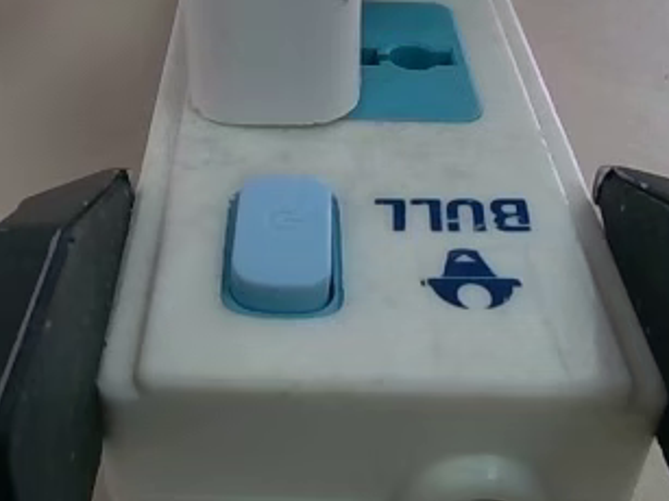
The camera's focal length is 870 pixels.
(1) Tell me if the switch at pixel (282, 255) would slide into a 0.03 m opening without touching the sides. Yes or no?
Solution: Yes
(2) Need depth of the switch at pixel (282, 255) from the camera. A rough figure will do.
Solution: Roughly 9 cm.
